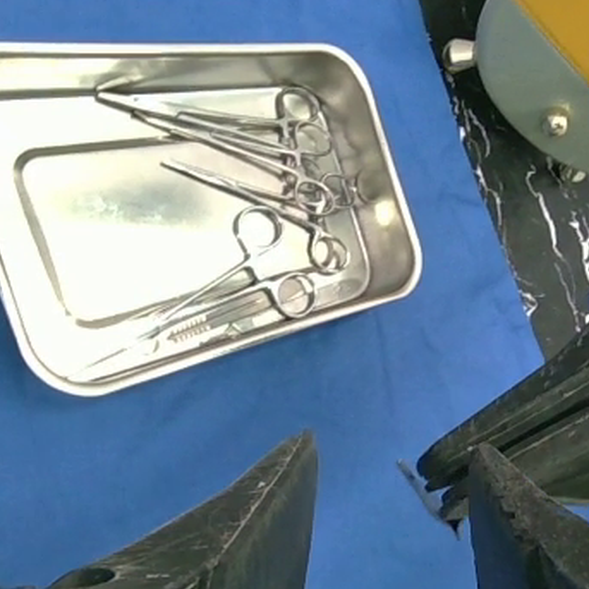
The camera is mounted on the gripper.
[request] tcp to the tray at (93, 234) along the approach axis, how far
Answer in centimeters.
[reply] 19.3 centimetres
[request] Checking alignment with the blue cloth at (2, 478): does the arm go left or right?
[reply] left
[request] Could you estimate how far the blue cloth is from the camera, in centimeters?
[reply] 30.7 centimetres
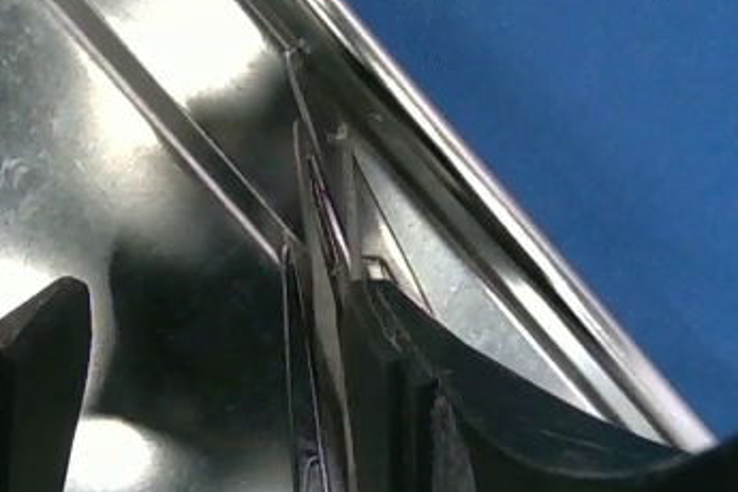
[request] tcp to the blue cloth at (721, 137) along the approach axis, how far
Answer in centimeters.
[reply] 3.1 centimetres
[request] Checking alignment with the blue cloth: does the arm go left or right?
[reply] right
